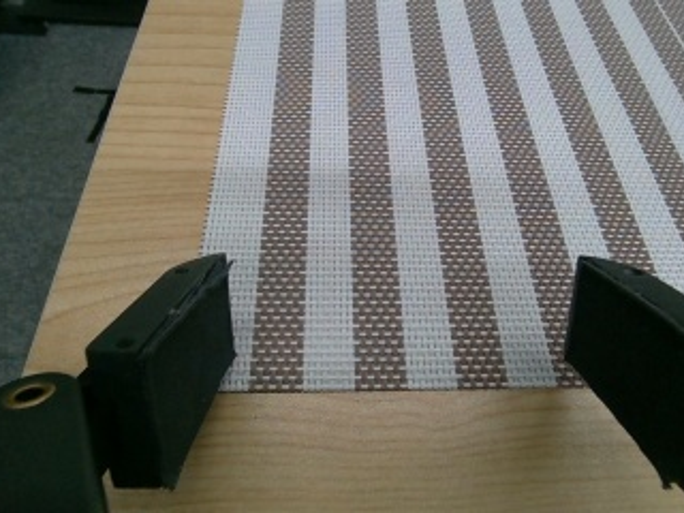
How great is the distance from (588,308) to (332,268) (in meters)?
0.06

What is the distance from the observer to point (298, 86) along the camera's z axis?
0.15 m

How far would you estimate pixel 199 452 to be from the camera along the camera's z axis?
9.3 centimetres

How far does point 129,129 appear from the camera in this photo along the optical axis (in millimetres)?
134

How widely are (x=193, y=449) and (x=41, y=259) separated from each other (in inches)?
34.74

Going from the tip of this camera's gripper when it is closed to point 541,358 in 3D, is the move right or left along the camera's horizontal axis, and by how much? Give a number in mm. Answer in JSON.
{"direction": "right", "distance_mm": 32}

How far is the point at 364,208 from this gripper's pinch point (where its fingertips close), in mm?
24

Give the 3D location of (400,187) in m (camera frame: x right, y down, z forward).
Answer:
(0.016, -0.019, 0.127)

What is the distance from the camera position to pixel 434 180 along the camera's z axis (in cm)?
12.9

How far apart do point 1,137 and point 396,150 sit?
110.3cm

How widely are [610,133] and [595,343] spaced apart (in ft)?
0.29

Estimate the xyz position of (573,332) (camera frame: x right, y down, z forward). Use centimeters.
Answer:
(4.5, 1.5, 8.8)

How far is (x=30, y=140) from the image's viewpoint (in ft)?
3.15

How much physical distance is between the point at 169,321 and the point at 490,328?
0.07 meters

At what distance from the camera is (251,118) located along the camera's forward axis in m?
0.14

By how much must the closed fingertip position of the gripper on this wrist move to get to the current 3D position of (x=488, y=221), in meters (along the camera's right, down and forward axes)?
(0.025, -0.017, 0.010)

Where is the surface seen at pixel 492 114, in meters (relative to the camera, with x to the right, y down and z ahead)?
(0.047, -0.044, 0.143)

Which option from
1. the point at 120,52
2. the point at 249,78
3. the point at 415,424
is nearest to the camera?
the point at 415,424

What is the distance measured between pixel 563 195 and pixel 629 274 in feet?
0.18

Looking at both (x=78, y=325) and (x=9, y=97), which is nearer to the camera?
(x=78, y=325)

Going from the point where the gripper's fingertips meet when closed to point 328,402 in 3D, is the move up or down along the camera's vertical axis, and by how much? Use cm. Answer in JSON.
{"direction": "down", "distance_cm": 2.3}

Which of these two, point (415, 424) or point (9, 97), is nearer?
point (415, 424)

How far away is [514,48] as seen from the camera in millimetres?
161

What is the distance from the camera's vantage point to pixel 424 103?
14.4cm

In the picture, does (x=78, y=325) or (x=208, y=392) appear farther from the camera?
(x=78, y=325)

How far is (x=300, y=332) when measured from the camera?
10.6 cm

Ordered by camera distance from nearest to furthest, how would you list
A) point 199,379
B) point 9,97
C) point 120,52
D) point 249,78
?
point 199,379
point 249,78
point 9,97
point 120,52
